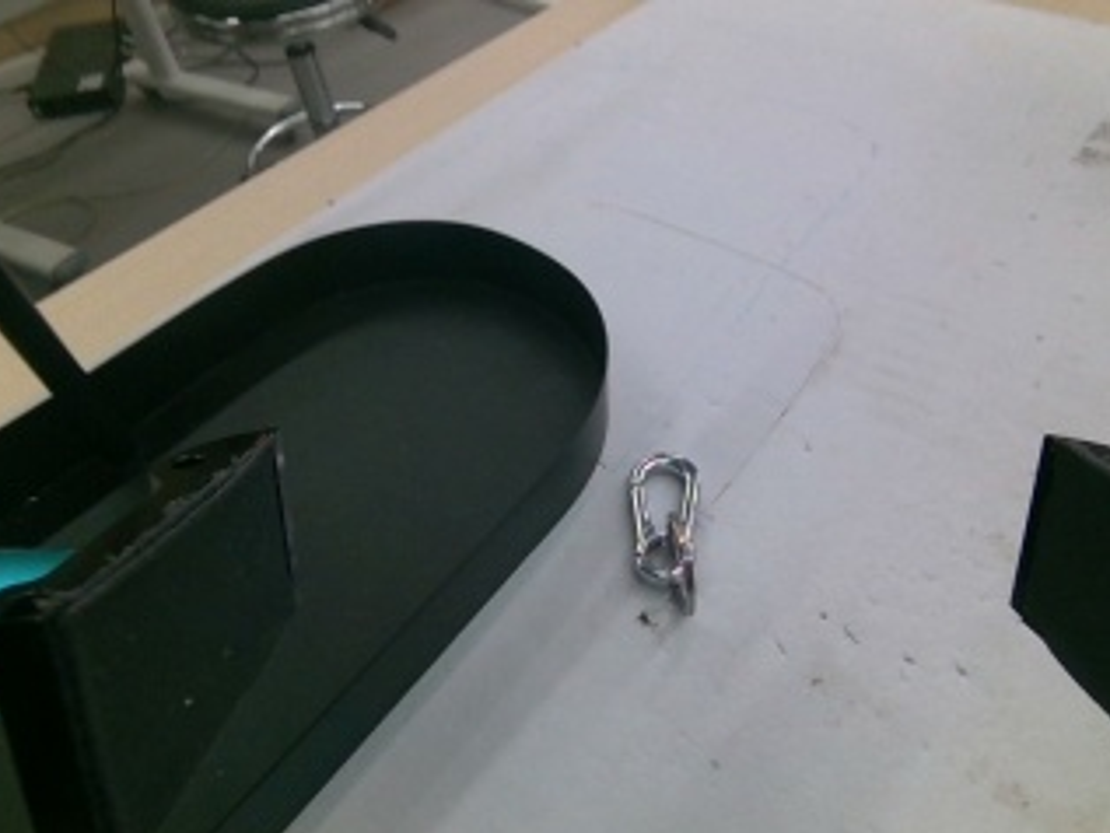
| object width the small silver carabiner at (667,568) | 0.7 inches |
| range to the small silver carabiner at (667,568) | 9.2 inches |
